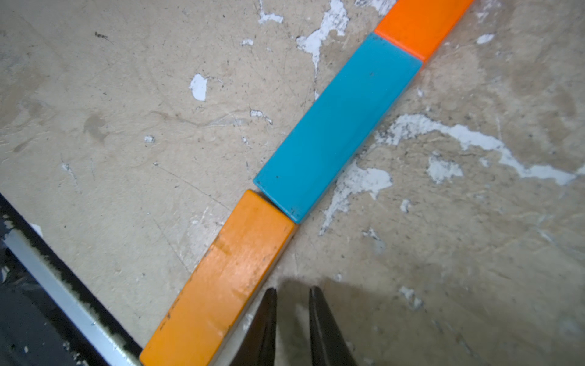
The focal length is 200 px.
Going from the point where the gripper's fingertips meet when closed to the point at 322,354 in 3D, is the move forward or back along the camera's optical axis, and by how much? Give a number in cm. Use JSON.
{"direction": "back", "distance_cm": 3.4}

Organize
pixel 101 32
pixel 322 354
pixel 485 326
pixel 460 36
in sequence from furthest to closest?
pixel 101 32 → pixel 460 36 → pixel 485 326 → pixel 322 354

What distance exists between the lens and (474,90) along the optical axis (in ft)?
0.337

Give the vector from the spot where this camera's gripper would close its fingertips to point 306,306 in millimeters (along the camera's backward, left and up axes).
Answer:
(-3, -7, -5)

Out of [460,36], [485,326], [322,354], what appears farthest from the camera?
[460,36]

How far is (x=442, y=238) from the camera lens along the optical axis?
9.5 centimetres

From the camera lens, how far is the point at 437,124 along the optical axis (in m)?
0.103

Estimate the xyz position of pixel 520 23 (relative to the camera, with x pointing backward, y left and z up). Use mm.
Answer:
(-105, -117, 76)

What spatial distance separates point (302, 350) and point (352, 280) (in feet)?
0.125

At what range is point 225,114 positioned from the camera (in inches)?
4.80

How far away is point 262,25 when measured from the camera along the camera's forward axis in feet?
0.421

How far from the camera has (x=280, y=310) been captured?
100mm

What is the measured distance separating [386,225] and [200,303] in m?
0.092

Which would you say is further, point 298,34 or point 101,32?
point 101,32

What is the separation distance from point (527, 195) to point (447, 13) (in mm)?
86

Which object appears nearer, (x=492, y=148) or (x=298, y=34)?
(x=492, y=148)

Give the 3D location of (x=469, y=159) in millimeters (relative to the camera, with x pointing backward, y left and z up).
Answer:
(-98, -86, 11)

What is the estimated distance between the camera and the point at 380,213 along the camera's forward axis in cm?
10.0

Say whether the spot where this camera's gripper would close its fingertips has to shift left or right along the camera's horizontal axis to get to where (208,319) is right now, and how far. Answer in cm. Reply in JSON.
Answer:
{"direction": "left", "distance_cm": 3.7}

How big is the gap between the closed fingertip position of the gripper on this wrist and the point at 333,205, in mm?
46

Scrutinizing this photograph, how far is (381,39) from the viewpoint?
0.099m

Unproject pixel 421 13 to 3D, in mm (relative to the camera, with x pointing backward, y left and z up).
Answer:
(-98, -63, 75)

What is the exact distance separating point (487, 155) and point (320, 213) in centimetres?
8.3

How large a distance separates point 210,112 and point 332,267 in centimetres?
10.7

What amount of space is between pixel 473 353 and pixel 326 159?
98 millimetres

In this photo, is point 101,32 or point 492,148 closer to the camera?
point 492,148

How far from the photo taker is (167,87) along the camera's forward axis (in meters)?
0.132
